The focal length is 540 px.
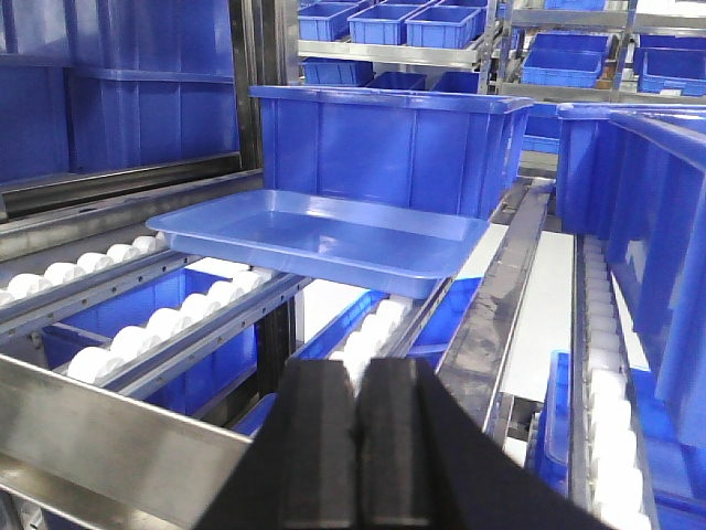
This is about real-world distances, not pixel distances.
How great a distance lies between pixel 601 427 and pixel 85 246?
0.55m

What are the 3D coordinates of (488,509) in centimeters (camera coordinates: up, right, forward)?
(-3.2, 1.6, 6.6)

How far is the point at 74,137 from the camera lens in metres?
0.89

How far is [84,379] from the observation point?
1.176 feet

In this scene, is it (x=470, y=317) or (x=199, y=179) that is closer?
(x=470, y=317)

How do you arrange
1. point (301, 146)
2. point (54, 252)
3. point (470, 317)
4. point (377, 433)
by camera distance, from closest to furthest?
point (377, 433)
point (470, 317)
point (54, 252)
point (301, 146)

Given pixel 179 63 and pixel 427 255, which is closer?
pixel 427 255

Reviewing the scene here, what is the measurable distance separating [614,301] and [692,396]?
266mm

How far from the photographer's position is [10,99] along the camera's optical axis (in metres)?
0.80

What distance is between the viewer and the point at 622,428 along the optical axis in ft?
1.09

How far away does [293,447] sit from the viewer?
83 millimetres

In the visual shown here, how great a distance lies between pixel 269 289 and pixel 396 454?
1.531 ft

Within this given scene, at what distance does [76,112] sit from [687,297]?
2.899 ft

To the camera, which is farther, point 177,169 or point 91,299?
point 177,169

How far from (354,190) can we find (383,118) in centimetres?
10.4

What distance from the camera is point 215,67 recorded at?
993 mm

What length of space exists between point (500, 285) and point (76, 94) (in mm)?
738

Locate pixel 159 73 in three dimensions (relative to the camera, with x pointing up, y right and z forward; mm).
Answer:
(277, -308, 876)

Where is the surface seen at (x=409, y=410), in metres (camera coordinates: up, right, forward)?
(-0.028, 0.010, 0.094)

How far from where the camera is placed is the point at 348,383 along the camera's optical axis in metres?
0.10

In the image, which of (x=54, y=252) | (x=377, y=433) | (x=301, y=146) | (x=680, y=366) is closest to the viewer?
(x=377, y=433)

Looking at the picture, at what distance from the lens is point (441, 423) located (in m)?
0.09

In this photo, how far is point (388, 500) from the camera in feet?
0.25
